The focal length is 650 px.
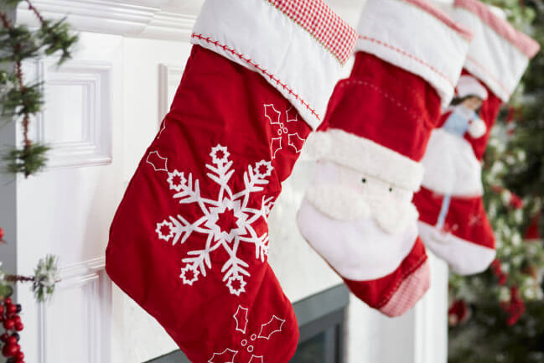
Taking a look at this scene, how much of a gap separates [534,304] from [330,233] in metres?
1.89

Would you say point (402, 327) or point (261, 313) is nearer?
point (261, 313)

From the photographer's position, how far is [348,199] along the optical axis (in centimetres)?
120

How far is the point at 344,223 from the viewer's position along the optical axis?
120 centimetres

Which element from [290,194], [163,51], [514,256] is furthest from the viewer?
[514,256]

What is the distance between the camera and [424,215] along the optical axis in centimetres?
156

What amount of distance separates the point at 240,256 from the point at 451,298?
2183 mm

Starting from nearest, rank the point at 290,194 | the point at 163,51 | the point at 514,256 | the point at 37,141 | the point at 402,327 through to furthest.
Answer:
1. the point at 37,141
2. the point at 163,51
3. the point at 290,194
4. the point at 402,327
5. the point at 514,256

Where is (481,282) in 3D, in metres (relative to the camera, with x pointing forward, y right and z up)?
(2.74, 0.88, -0.43)

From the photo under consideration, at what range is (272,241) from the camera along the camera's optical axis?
4.55 ft

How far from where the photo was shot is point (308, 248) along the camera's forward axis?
154 centimetres

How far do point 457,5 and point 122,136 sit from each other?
0.93 meters

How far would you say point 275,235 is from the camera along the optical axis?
4.59 ft

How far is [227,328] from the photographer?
34.9 inches

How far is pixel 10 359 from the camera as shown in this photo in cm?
72

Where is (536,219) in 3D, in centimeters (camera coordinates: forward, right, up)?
(252, 103, -15)

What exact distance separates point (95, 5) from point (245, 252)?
38cm

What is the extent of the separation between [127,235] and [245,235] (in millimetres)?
160

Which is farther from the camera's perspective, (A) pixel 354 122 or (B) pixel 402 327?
(B) pixel 402 327

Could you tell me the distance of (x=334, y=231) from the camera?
1.20 meters

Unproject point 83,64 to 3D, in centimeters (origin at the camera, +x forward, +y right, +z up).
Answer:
(86, -25, 15)

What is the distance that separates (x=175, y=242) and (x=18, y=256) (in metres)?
0.19
